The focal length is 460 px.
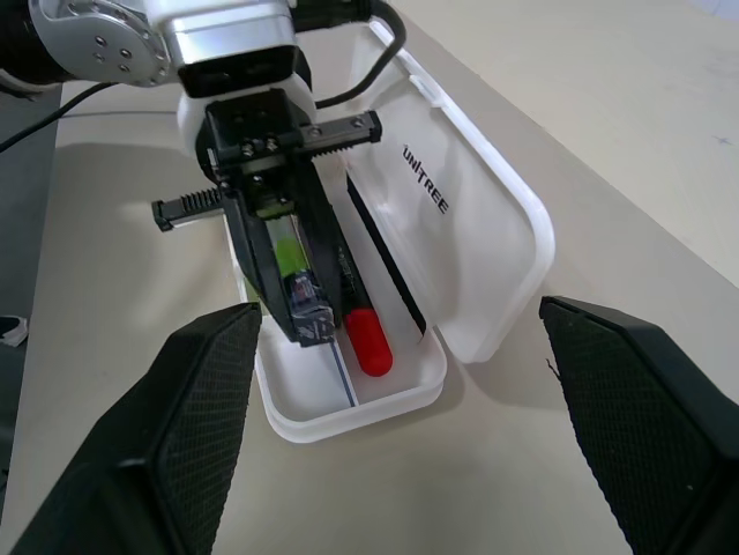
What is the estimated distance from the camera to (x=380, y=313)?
232mm

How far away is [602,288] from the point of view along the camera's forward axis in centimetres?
24.5

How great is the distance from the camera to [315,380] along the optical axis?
21.0cm

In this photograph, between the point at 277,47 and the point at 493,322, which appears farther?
the point at 493,322

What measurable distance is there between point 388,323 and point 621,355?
0.520 feet

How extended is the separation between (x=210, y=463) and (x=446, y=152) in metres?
0.165

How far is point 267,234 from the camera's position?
7.15 inches

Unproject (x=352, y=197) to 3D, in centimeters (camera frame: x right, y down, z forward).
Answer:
(-0.7, -5.0, 28.8)

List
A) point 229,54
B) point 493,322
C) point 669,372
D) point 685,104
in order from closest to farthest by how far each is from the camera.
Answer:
point 669,372, point 229,54, point 493,322, point 685,104

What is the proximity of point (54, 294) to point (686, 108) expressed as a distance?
484 millimetres

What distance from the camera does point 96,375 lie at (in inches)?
8.43

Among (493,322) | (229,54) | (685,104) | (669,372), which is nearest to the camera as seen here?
(669,372)

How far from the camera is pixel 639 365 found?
0.069 meters

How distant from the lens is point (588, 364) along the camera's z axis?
8.3cm

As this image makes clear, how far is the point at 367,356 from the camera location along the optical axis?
7.91 inches

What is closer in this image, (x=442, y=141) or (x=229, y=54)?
(x=229, y=54)

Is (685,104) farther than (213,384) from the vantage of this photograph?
Yes

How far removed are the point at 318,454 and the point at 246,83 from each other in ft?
0.480

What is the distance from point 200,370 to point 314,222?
0.388 ft

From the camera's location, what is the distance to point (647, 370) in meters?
0.067

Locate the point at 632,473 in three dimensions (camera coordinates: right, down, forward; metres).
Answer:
(0.042, 0.030, 0.070)

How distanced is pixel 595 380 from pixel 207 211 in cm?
17.6

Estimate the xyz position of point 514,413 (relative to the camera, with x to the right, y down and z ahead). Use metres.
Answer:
(0.065, 0.059, 0.197)
